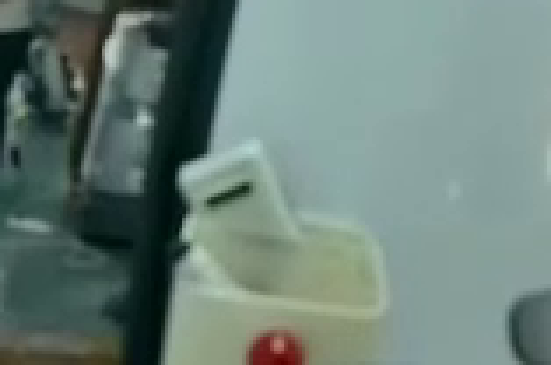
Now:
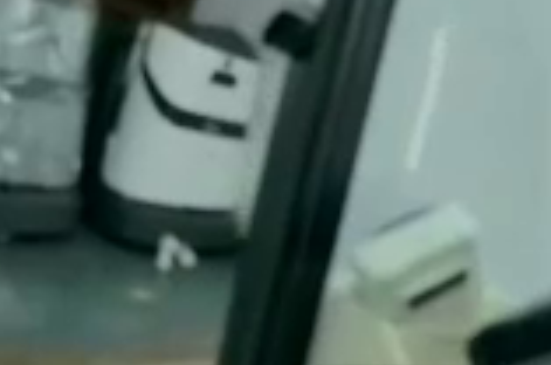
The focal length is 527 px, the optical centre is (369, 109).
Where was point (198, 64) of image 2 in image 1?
hidden
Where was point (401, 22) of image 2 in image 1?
[245, 23]
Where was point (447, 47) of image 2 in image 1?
[287, 36]
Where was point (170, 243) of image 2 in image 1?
hidden
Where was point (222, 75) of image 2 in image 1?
hidden
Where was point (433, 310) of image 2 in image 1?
[232, 214]
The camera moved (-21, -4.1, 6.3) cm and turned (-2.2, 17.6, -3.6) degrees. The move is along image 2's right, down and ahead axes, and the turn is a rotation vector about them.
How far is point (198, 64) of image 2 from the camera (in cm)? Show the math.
Match in image 1: hidden, so can't triangulate
Depth ≈ 230.8 cm
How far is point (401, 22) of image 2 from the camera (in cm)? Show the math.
Match in image 1: (245, 23)
Lens distortion: small
Without the rotation = (245, 23) rotated by (2.2, -17.6, 3.6) degrees = (60, -25)
Shift in x = 60 - 401 = -341 px
Pixels from centre = 60 - 369 = -309 px
Depth = (focal length * move right - pixels from centre * move ahead) / shift = (527 * (-21) - (-309) * 6.3) / (-341) = (-11067 - (-1946.7)) / (-341) = -9120.3 / (-341) = 26.7 cm
